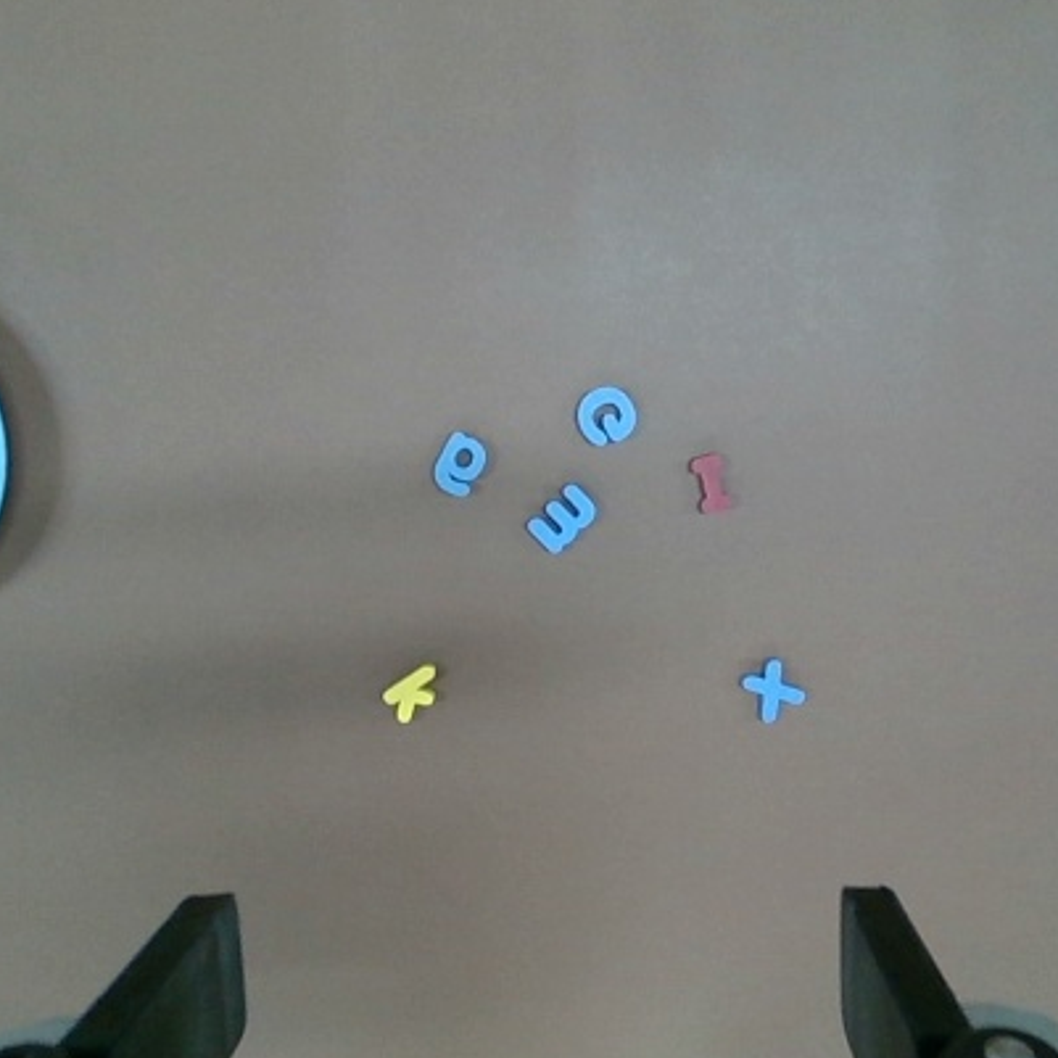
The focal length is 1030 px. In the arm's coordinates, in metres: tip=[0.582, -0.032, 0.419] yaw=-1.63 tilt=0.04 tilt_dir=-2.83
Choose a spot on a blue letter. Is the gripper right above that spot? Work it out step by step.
Blue letter: pixel (571, 518)
Where the gripper would land: (573, 531)
Error right in the image ~ -0.001 m
Error up in the image ~ 0.007 m
Image right, in the arm's axes = (cos(yaw), sin(yaw)) = (cos(-1.63), sin(-1.63)) = (-0.059, -0.998)
Image up, in the arm's axes = (-sin(yaw), cos(yaw)) = (0.998, -0.059)
Move = error right * image right + error up * image up = -0.001 * (-0.059, -0.998) + 0.007 * (0.998, -0.059) = (0.007, 0.001) m
New position = tip + move = (0.582, -0.032) + (0.007, 0.001) = (0.589, -0.031) m
Distance to move = sqrt(0.007**2 + 0.001**2) = 0.007 m
Lined up (within 0.02 m)? 0.007 < 0.02, so yes
